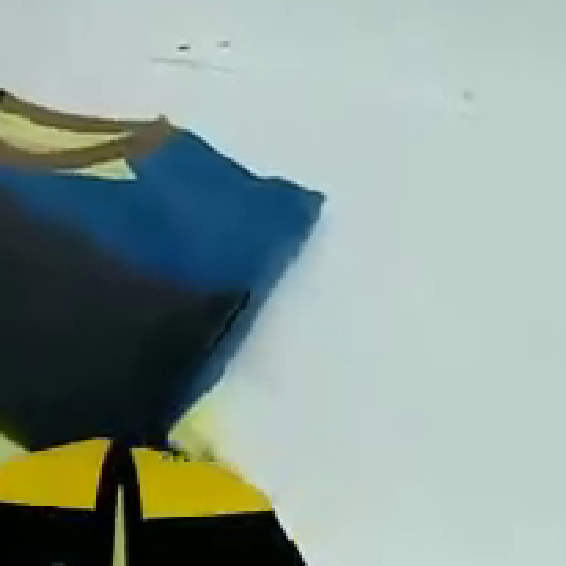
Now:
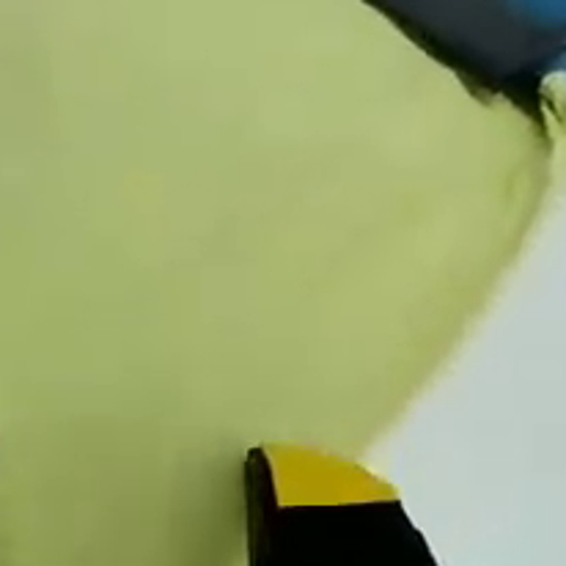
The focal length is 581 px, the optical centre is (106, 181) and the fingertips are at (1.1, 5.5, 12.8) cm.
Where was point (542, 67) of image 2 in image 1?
[175, 407]
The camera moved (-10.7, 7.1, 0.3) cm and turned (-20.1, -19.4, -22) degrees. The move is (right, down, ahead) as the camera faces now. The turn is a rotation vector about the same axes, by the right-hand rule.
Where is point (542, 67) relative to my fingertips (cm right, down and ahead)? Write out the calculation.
Same point in image 1: (175, 407)
Lens distortion: too large to triangulate
Depth: about 18.4 cm
Right of the camera: about 17.8 cm
Down from the camera: about -4.6 cm
Offset = (right, down, depth) - fingertips = (17.8, -4.6, 18.4) - (1.1, 5.5, 12.8) = (16.7, -10.1, 5.6) cm
Would the fingertips close on that exact spot? no
